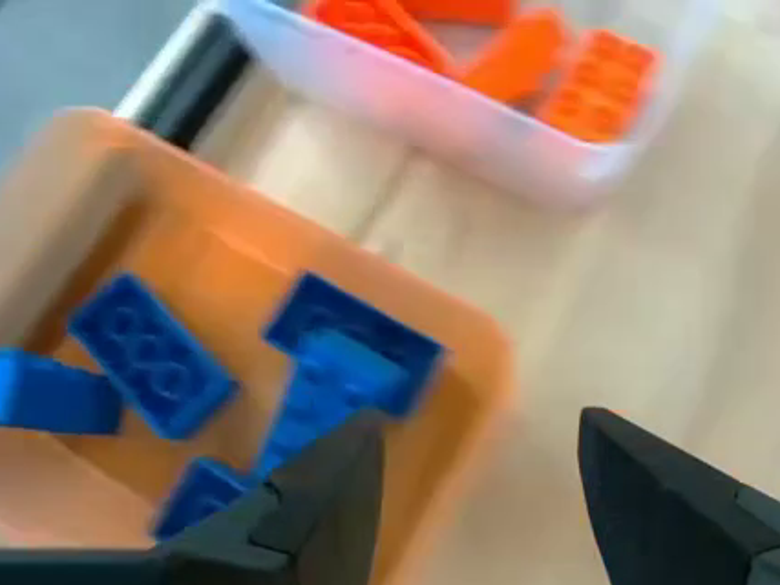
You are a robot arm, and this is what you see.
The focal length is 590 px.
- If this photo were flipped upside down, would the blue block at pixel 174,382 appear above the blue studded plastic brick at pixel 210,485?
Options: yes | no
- no
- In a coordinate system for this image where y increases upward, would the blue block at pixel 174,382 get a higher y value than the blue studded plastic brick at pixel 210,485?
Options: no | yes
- yes
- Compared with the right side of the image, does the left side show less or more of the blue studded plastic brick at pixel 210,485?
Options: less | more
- more
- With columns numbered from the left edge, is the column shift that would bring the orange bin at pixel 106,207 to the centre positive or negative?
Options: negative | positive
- positive
